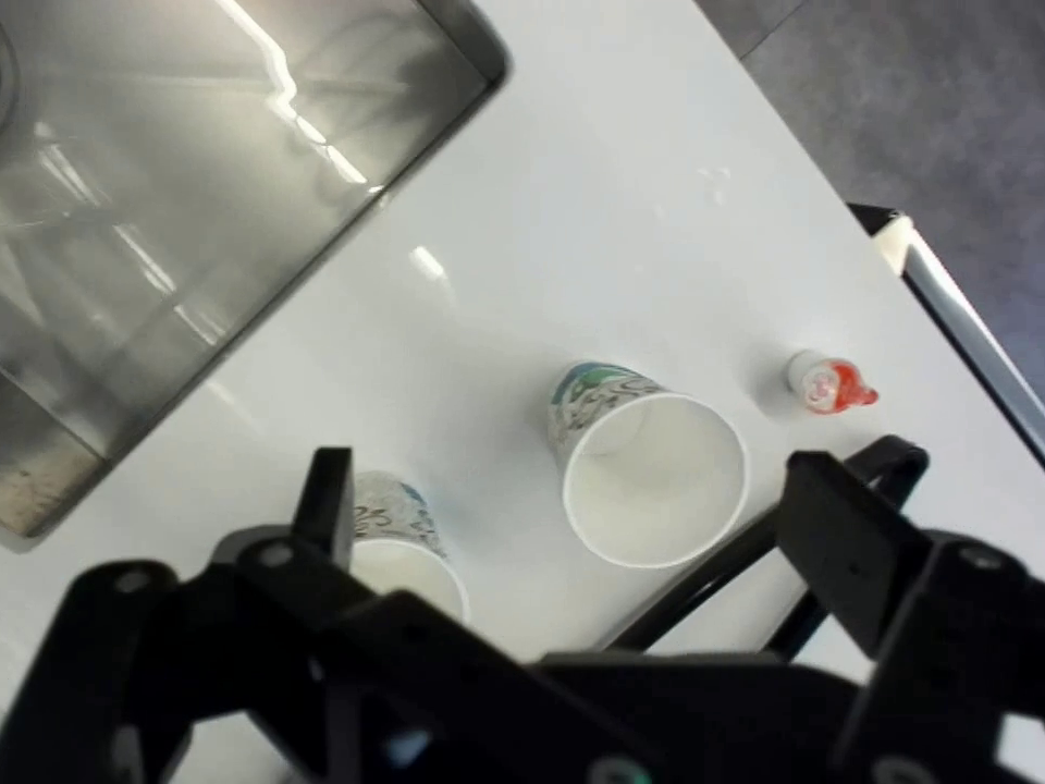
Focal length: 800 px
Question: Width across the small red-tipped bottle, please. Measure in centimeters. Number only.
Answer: 3.3

